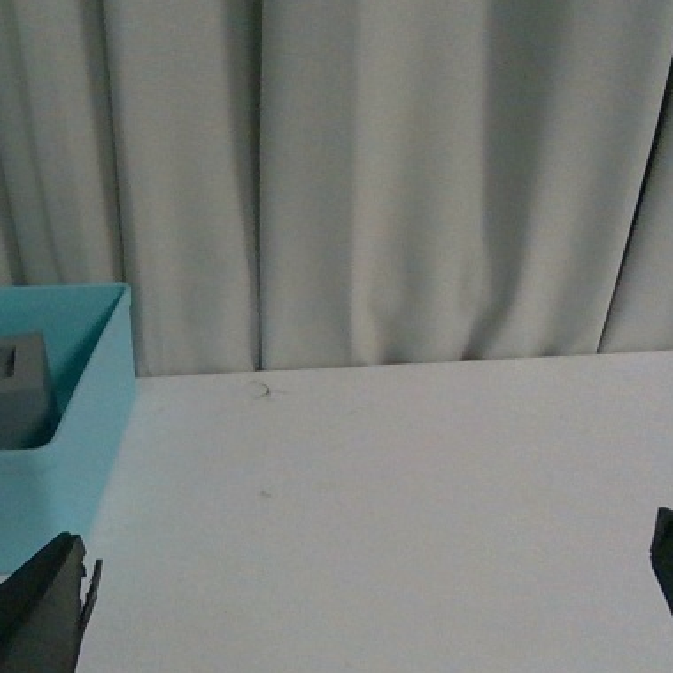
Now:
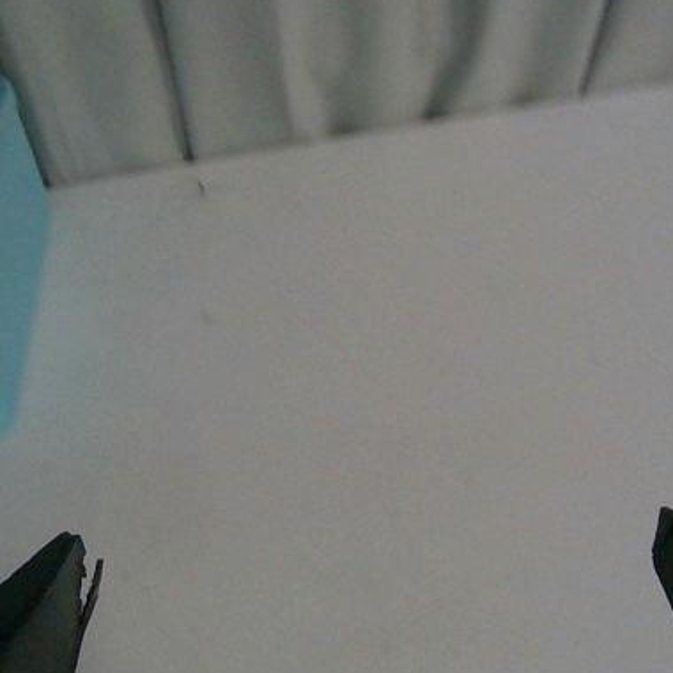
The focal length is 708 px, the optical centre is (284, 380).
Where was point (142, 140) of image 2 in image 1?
[223, 348]
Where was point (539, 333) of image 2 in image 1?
[565, 536]
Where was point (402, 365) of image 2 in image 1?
[440, 550]
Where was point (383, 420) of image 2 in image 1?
[420, 595]
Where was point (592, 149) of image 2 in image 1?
[609, 394]
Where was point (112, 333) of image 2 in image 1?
[178, 496]
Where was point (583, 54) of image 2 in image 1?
[599, 320]
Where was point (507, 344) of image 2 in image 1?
[536, 542]
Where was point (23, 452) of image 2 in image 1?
hidden
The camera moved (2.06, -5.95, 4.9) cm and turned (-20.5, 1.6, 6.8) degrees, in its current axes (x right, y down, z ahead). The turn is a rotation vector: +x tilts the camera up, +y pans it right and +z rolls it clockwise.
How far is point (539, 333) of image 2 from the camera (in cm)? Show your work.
In image 1: (565, 536)
Lens distortion: small
Corrected for the turn = (565, 536) rotated by (20.5, -1.6, -6.8) degrees = (542, 247)
Parallax in y = 247 - 333 = -86 px
Pixels from centre = 247 - 380 = -133 px
Depth = (focal length * move down - pixels from centre * move ahead) / parallax = (708 * (-5.95) - (-133) * 4.9) / (-86) = (-4212.6 - (-651.7)) / (-86) = -3560.9 / (-86) = 41.4 cm
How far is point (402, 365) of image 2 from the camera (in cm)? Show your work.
In image 1: (440, 550)
Lens distortion: small
Corrected for the turn = (440, 550) rotated by (20.5, -1.6, -6.8) degrees = (421, 275)
Parallax in y = 275 - 365 = -90 px
Pixels from centre = 275 - 380 = -105 px
Depth = (focal length * move down - pixels from centre * move ahead) / parallax = (708 * (-5.95) - (-105) * 4.9) / (-90) = (-4212.6 - (-514.5)) / (-90) = -3698.1 / (-90) = 41.1 cm
